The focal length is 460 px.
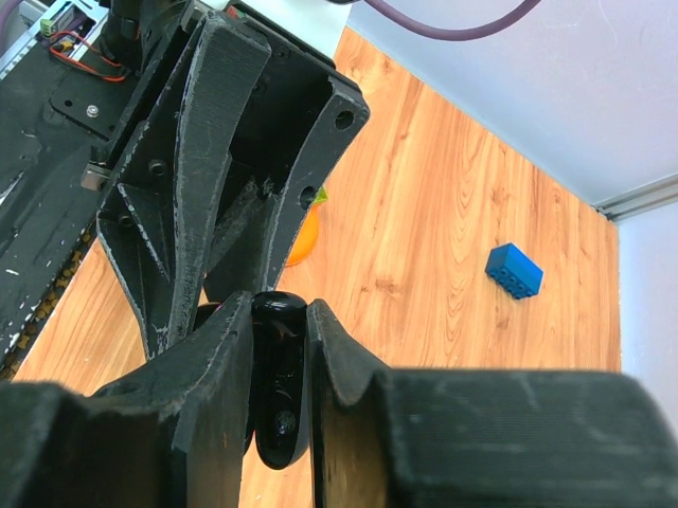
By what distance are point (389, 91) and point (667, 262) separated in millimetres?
509

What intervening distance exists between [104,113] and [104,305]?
0.558 feet

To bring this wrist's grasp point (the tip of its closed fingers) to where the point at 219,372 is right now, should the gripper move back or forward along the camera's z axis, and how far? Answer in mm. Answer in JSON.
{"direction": "back", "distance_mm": 64}

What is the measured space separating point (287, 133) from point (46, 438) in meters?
0.156

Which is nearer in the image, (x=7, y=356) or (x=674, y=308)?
(x=7, y=356)

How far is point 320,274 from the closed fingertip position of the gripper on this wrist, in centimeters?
31.8

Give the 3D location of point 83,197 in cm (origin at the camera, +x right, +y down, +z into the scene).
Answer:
(-21.3, -4.7, 35.9)

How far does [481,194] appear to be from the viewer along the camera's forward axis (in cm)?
64.6

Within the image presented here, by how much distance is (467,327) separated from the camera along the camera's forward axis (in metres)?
0.556

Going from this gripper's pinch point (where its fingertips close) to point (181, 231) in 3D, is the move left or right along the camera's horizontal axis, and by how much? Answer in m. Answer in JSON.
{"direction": "left", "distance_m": 0.031}

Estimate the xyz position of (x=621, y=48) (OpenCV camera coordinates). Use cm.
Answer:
(36.4, -26.8, 62.0)

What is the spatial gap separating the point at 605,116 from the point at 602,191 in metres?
0.168

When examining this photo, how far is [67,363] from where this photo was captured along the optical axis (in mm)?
320

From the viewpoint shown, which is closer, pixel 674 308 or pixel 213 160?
pixel 213 160

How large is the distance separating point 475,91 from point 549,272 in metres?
0.296

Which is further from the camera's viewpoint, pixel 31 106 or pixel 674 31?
pixel 674 31

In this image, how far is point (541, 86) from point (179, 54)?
66.9 centimetres

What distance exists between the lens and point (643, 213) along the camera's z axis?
2.668 ft

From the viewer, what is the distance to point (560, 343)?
2.106 feet

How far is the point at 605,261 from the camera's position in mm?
765

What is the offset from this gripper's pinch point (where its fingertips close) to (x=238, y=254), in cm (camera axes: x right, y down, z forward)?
(-2.1, -1.7, 3.2)

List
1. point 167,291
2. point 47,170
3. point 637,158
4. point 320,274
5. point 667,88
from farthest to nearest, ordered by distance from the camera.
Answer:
point 637,158 → point 667,88 → point 320,274 → point 47,170 → point 167,291

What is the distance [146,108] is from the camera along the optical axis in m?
0.162

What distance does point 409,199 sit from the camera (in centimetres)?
56.7

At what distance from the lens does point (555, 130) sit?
2.462 ft

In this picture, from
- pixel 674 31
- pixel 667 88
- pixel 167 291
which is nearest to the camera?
pixel 167 291

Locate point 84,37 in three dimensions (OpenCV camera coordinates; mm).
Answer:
(-236, -201, 396)
